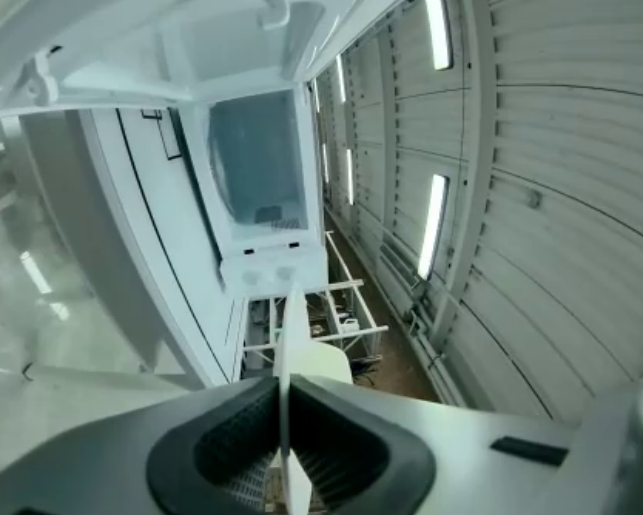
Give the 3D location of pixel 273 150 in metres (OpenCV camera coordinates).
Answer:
(-0.088, -0.211, 0.427)

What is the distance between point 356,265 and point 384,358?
7.039ft

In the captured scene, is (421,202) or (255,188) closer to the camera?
(255,188)

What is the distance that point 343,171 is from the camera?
4.88 meters

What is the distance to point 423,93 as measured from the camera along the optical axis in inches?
101.22

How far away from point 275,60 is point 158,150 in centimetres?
22.2

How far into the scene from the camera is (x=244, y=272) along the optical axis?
49.6cm

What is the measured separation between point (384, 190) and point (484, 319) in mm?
2539

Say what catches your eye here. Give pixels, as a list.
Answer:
- dish [301, 489]

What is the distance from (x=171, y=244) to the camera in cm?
31.2

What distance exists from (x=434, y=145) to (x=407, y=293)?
207.8 centimetres

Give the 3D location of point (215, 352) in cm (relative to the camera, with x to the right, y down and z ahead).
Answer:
(-20.8, 19.2, 41.3)

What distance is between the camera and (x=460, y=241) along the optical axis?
2332 millimetres

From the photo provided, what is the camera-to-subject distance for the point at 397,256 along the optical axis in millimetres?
3847

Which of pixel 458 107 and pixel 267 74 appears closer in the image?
pixel 267 74

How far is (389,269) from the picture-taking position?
4031mm

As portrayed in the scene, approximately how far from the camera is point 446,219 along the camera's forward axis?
2.81m

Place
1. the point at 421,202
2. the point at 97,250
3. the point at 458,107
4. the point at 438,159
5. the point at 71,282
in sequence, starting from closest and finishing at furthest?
1. the point at 97,250
2. the point at 71,282
3. the point at 458,107
4. the point at 438,159
5. the point at 421,202
